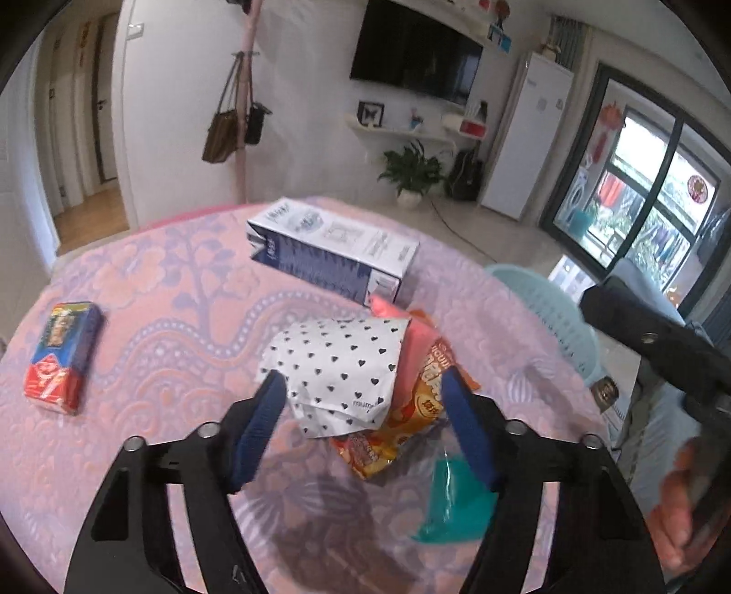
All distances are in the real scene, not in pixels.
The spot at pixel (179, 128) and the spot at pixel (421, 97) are 161 cm apart.
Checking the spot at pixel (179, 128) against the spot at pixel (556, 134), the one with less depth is the spot at pixel (179, 128).
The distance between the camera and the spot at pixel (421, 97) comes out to 162 cm.
